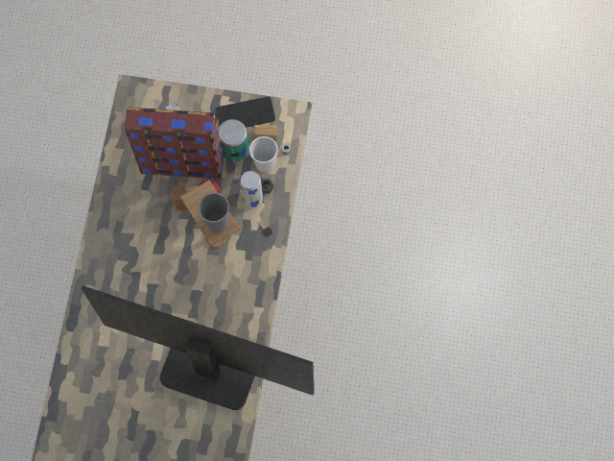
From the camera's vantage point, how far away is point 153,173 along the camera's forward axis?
3.411 metres

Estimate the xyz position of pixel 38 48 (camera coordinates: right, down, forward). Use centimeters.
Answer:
(-85.2, -57.7, 421.9)

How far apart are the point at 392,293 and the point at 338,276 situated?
0.171 meters

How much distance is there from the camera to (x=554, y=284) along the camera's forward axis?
395.5 cm

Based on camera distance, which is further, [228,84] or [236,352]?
[228,84]

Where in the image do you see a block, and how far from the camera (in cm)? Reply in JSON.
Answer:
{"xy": [266, 132], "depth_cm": 341.1}

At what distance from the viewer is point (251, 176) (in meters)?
3.273

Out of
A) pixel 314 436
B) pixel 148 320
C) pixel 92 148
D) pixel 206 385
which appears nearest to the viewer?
pixel 148 320

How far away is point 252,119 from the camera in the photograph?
3.457 metres

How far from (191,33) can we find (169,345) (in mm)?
1395

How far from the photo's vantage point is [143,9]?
13.970 ft

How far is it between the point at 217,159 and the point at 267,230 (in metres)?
0.228

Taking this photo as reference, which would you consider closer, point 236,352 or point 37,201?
point 236,352

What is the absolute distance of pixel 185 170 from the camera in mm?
3372

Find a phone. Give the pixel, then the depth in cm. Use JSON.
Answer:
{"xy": [247, 111], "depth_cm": 346.4}

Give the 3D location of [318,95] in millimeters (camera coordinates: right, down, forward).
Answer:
(35, -422, 4157)

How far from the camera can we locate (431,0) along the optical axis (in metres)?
4.256

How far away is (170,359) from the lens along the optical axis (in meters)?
3.258

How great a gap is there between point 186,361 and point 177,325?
361 millimetres
